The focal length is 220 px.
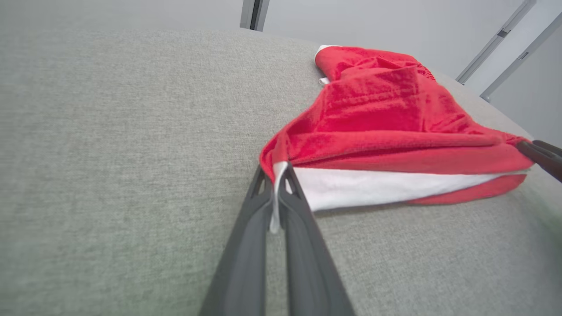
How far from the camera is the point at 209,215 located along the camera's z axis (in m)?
0.113

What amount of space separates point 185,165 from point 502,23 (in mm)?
1323

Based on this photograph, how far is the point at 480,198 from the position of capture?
19.2 cm

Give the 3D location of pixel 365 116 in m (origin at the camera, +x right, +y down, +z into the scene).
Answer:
(0.069, -0.029, 0.176)

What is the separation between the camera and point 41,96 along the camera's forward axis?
0.131 meters

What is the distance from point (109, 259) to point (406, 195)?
176mm

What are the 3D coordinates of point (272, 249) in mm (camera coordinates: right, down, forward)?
(-4, 50, 110)

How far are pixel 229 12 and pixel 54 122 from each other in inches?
22.18

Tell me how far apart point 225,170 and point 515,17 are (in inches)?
53.07

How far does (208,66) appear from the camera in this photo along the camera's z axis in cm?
20.1

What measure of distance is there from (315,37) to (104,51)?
63.1 cm

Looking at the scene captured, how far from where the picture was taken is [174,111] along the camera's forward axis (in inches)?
5.95

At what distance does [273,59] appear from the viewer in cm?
24.4

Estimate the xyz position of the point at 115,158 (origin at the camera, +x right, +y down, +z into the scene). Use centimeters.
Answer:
(-9.2, 0.4, 11.7)

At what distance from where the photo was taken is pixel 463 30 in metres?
0.810

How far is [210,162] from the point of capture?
132 mm

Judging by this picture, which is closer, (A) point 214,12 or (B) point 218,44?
(B) point 218,44

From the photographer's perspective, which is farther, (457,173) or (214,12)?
(214,12)

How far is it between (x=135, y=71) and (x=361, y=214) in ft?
0.659

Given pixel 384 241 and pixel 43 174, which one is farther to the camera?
pixel 384 241

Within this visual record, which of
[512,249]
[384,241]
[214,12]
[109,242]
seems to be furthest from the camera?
[214,12]

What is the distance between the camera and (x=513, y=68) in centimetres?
90.2

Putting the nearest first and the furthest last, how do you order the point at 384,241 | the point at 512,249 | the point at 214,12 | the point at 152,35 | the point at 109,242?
1. the point at 109,242
2. the point at 384,241
3. the point at 512,249
4. the point at 152,35
5. the point at 214,12
